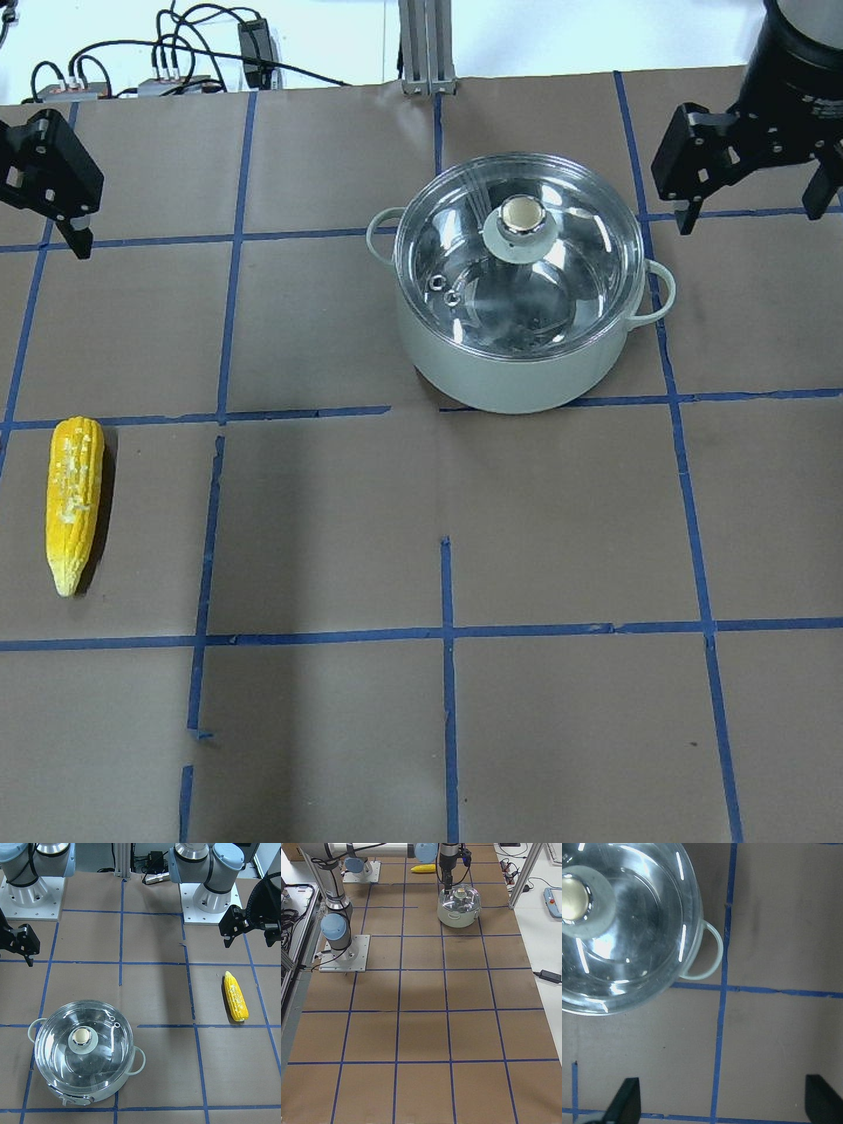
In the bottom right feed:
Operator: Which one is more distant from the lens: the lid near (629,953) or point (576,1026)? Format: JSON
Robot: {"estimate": "point (576,1026)"}
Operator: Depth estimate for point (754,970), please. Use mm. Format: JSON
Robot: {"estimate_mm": 446}
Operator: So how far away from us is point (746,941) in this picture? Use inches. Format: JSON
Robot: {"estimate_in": 17.3}
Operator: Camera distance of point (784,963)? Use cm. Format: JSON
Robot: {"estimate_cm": 44.5}
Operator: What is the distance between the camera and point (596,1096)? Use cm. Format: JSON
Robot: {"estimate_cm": 47.5}
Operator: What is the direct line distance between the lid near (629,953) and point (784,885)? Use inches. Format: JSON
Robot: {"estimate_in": 10.2}
